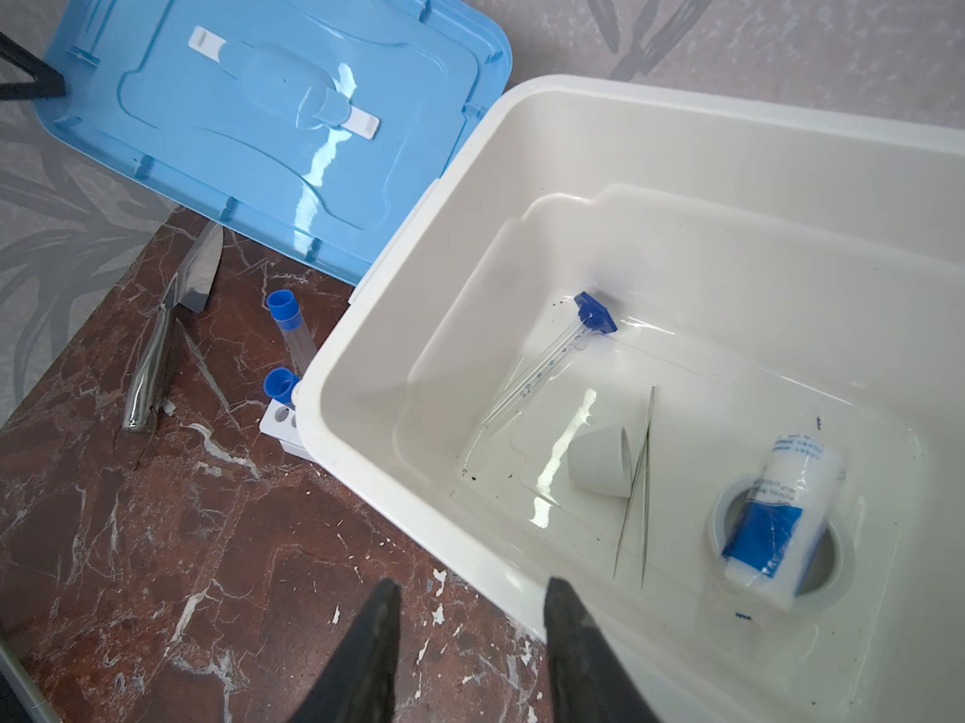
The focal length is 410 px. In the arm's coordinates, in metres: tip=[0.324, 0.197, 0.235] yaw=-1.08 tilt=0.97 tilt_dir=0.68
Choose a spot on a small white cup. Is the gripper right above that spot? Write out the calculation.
Small white cup: at (600, 450)
Where the gripper would land: (503, 594)
Offset right in the image ≈ 0.046 m
Offset up in the image ≈ 0.080 m
Image right, in the arm's axes = (cos(yaw), sin(yaw)) = (cos(-1.08), sin(-1.08)) = (0.471, -0.882)
Image up, in the arm's axes = (-sin(yaw), cos(yaw)) = (0.882, 0.471)
Move = offset right · image right + offset up · image up = 0.046 · (0.471, -0.882) + 0.080 · (0.882, 0.471) = (0.092, -0.003) m
Target = tip + move = (0.324, 0.197) + (0.092, -0.003) = (0.416, 0.194) m
Length of the move = √(0.092² + (-0.003)²) = 0.092 m
Lined up (within 0.02 m)? 0.092 ≥ 0.02, so no
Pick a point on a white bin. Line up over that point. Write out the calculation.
White bin: at (821, 262)
Where the gripper would land: (503, 594)
Offset right in the image ≈ 0.171 m
Offset up in the image ≈ 0.149 m
Image right, in the arm's axes = (cos(yaw), sin(yaw)) = (cos(-1.08), sin(-1.08)) = (0.471, -0.882)
Image up, in the arm's axes = (-sin(yaw), cos(yaw)) = (0.882, 0.471)
Move = offset right · image right + offset up · image up = 0.171 · (0.471, -0.882) + 0.149 · (0.882, 0.471) = (0.212, -0.081) m
Target = tip + move = (0.324, 0.197) + (0.212, -0.081) = (0.536, 0.116) m
Length of the move = √(0.212² + (-0.081)²) = 0.227 m
Already lined up (within 0.02 m)? 0.227 ≥ 0.02, so no
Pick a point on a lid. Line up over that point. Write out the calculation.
Lid: at (291, 114)
Where the gripper would land: (503, 594)
Offset right in the image ≈ -0.166 m
Offset up in the image ≈ 0.332 m
Image right, in the arm's axes = (cos(yaw), sin(yaw)) = (cos(-1.08), sin(-1.08)) = (0.471, -0.882)
Image up, in the arm's axes = (-sin(yaw), cos(yaw)) = (0.882, 0.471)
Move = offset right · image right + offset up · image up = -0.166 · (0.471, -0.882) + 0.332 · (0.882, 0.471) = (0.215, 0.303) m
Target = tip + move = (0.324, 0.197) + (0.215, 0.303) = (0.539, 0.500) m
Length of the move = √(0.215² + 0.303²) = 0.372 m
Already lined up (within 0.02 m)? 0.372 ≥ 0.02, so no
